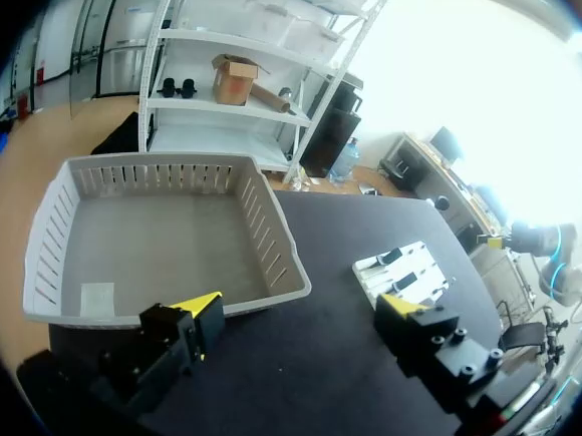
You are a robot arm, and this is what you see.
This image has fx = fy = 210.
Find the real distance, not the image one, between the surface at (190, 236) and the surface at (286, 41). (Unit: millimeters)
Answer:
1186
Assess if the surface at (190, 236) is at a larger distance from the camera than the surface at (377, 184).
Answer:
No.
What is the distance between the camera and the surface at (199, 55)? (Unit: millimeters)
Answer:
1071
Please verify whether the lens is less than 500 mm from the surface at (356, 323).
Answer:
Yes.
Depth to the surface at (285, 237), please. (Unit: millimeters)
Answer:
251
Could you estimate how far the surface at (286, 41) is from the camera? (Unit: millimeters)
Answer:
880
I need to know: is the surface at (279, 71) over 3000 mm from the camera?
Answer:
No.
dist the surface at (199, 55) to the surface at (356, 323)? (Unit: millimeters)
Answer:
1722
